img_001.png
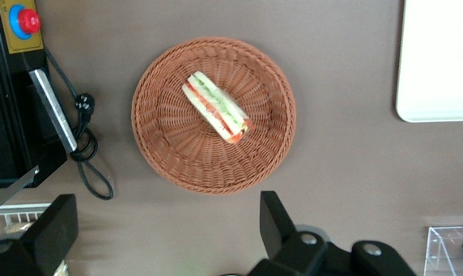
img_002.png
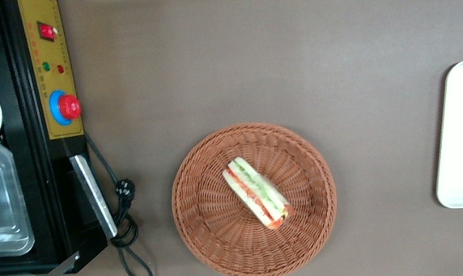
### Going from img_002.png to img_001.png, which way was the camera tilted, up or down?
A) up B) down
B

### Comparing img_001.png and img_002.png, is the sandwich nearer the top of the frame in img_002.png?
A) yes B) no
B

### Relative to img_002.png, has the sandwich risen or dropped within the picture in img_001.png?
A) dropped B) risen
B

